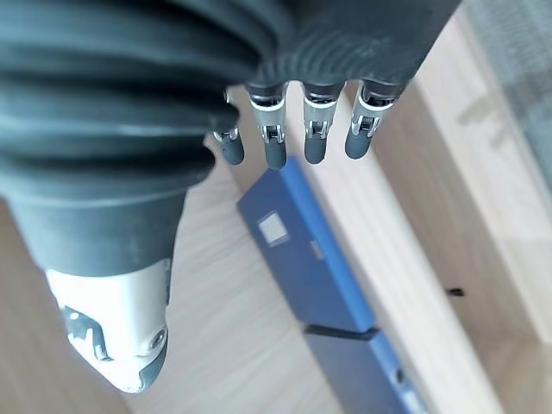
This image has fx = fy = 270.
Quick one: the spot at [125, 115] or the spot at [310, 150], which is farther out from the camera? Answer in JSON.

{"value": "spot at [310, 150]"}

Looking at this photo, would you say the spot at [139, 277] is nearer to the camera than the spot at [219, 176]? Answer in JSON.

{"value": true}

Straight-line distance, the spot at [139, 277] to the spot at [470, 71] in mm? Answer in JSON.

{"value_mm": 710}

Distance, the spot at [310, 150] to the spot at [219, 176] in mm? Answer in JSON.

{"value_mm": 458}

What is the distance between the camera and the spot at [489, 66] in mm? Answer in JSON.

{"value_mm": 543}

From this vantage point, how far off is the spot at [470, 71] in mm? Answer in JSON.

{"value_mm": 530}

